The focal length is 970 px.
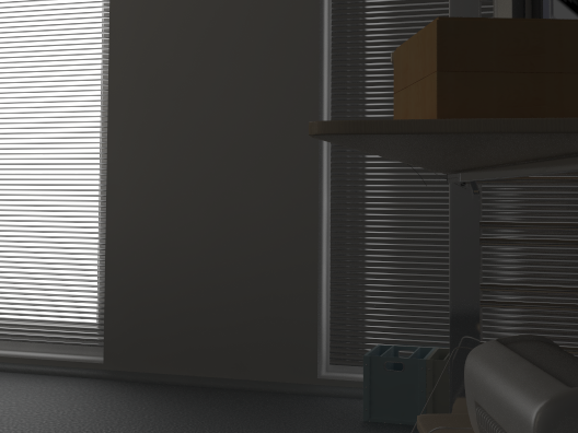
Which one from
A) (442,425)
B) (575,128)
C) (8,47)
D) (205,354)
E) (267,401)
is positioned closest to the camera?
(575,128)

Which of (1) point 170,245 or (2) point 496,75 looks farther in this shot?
(1) point 170,245

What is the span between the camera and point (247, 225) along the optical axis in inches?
134

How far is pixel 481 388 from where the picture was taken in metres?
1.42

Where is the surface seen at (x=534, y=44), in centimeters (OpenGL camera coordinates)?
(27, 19, -106)

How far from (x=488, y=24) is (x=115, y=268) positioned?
265 centimetres

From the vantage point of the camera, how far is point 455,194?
2.36m

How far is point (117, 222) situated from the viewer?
353cm

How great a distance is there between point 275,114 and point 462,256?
1.20 meters

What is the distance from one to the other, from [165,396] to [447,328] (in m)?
0.96

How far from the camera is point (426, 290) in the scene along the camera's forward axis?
10.9 feet

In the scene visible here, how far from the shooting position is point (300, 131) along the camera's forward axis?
3346mm

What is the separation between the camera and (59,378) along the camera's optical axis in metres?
3.51

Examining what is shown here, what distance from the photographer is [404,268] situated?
3332 mm

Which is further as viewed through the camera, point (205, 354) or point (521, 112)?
point (205, 354)

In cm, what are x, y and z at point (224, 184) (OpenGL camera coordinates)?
(-23, 11, -342)

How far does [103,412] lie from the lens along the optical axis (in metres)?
2.97

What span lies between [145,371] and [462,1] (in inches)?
72.3

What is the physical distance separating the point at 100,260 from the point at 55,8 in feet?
3.41

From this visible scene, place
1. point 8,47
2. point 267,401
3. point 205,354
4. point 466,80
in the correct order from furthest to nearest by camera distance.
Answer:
point 8,47, point 205,354, point 267,401, point 466,80

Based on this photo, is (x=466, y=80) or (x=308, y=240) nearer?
(x=466, y=80)

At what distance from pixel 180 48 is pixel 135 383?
1206mm

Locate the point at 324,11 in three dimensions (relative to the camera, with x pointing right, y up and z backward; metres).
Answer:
(0.13, 0.72, -3.40)
